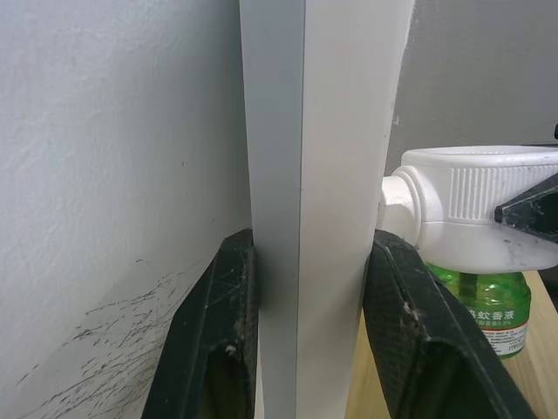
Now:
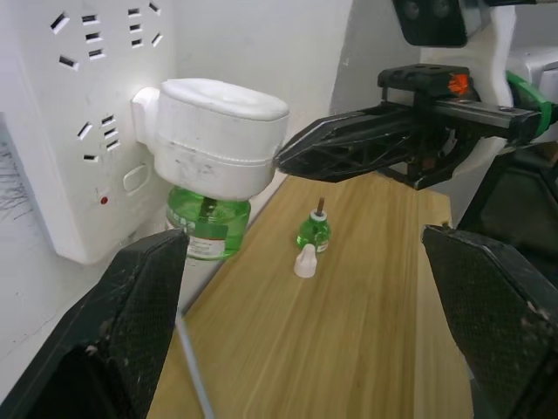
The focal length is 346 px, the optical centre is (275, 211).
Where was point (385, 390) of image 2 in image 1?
out of view
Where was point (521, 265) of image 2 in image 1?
on the gripper
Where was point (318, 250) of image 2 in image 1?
hidden
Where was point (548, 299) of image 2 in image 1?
on the gripper
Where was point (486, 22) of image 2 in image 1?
out of view
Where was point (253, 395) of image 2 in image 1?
out of view
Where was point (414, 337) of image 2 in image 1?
out of view
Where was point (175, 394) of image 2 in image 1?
out of view
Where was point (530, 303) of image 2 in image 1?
on the gripper
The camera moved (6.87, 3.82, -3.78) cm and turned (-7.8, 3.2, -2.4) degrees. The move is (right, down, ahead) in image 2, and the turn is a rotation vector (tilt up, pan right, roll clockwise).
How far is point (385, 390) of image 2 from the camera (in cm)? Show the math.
Same point in image 1: out of view, so can't triangulate
Estimated depth ≈ 31.2 cm
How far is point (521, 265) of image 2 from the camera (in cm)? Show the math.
Same point in image 1: it moves with the camera, so can't triangulate
Estimated depth ≈ 7.1 cm
